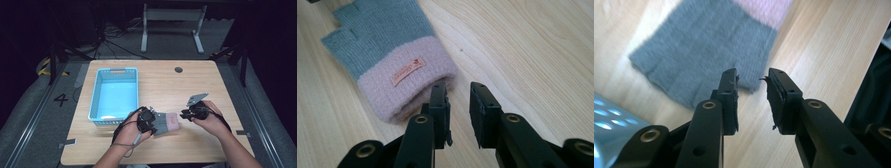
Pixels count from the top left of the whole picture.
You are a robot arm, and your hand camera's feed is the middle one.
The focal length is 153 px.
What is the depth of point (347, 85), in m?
0.162
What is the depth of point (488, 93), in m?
0.087
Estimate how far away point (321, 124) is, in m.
0.149
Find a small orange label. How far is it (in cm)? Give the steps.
Position in the image: (407, 70)
Edge pixels: (392, 81), (422, 59)
Span in pixels = sqrt((422 - 392)^2 + (81 - 59)^2) = 37 px
Actual span: about 3.1 cm
Distance = focal length * actual span / span in pixels = 153 * 3.1 / 37 = 12.8 cm
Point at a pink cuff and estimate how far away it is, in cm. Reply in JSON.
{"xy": [408, 84], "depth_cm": 12.2}
